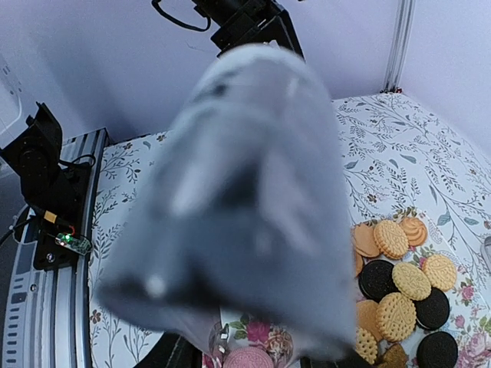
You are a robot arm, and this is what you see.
In the wrist camera image, the vertical offset of the pink cookie at column 244, row 356 from the gripper's pointing line is 12.6 cm down.
From the fingertips, the distance to the brown cookie at column 364, row 241 comes to 20.1 cm.
The left-right offset of the pink cookie at column 244, row 356 with respect to the end effector is 0.3 cm left.
